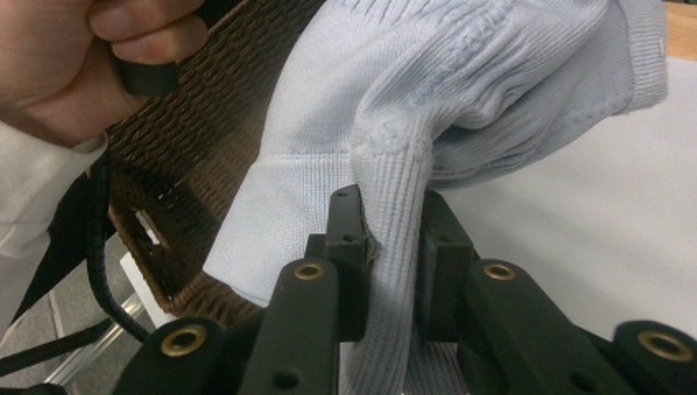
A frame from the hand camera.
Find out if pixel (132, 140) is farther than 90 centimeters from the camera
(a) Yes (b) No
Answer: b
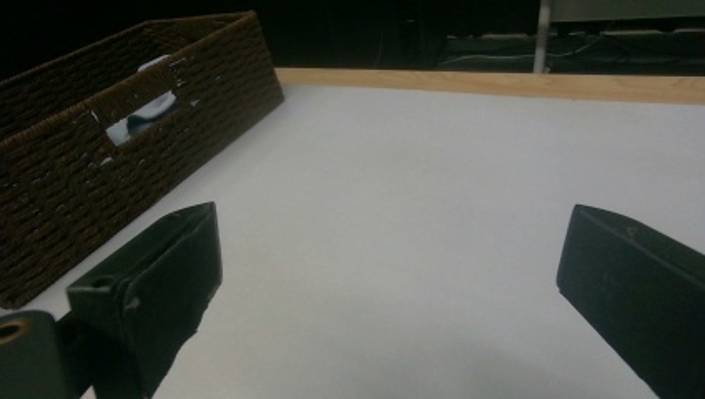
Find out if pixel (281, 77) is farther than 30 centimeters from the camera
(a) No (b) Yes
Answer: b
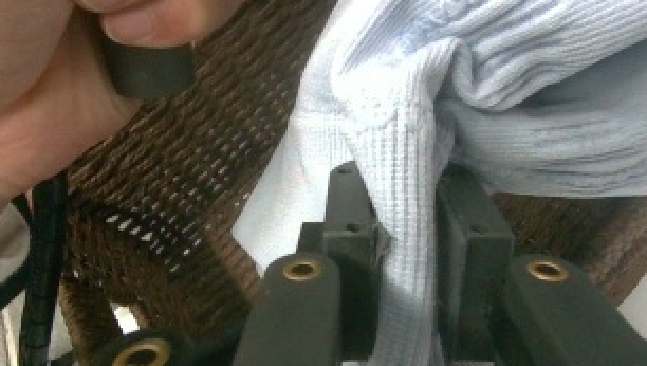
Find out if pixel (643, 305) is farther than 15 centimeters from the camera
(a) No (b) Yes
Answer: b
